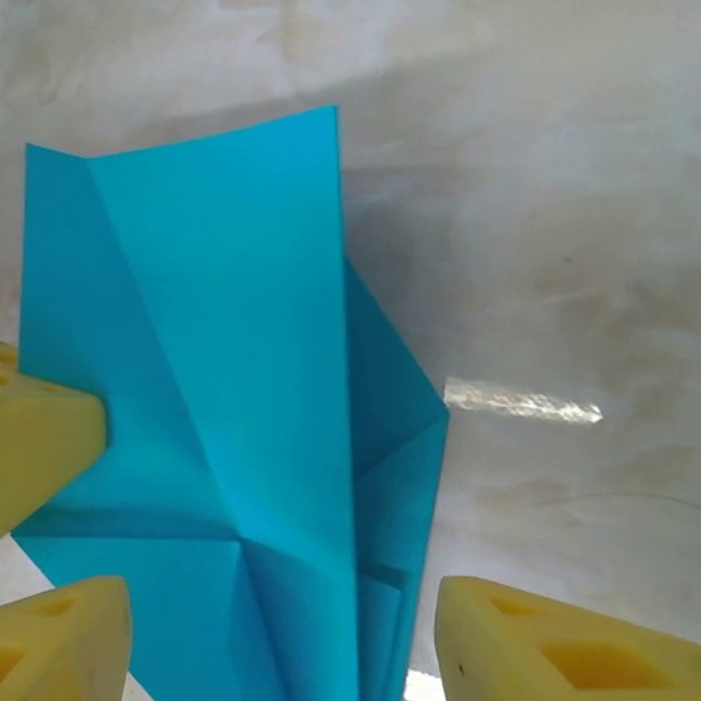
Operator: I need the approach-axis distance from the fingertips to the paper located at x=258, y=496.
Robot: Around 3.3 cm to go.
